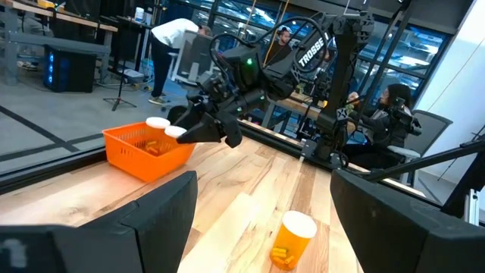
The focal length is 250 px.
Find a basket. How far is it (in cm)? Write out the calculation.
Pixel: (147, 166)
Edges: (103, 133), (177, 166)
Apparent span = sqrt((177 - 103)^2 + (166 - 133)^2) = 81 px
Actual span: about 13.3 cm
Depth = focal length * actual span / apparent span = 250 * 13.3 / 81 = 41.0 cm
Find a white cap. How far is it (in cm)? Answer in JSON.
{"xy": [157, 122], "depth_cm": 47.5}
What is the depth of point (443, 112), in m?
3.187
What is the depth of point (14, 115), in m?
2.000
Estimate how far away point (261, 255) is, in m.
0.332
